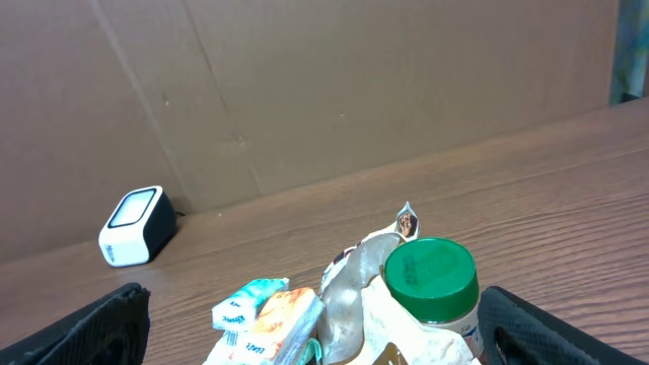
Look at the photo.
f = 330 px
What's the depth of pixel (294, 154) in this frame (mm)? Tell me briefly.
The camera is separated from pixel (294, 154) by 618 millimetres.
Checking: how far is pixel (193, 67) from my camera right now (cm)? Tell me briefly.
From where the picture was taken, pixel (193, 67) is about 55.3 centimetres away.
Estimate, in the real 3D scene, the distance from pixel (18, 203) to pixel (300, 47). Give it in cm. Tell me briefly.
The direct distance between pixel (18, 203) and pixel (300, 47) works out to 66.7 centimetres.
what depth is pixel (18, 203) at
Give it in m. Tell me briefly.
Pixel (18, 203) has a depth from the camera of 0.677 metres.
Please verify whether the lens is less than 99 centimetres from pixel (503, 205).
Yes.
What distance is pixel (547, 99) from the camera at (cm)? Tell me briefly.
Looking through the camera, pixel (547, 99) is about 57.1 centimetres away.
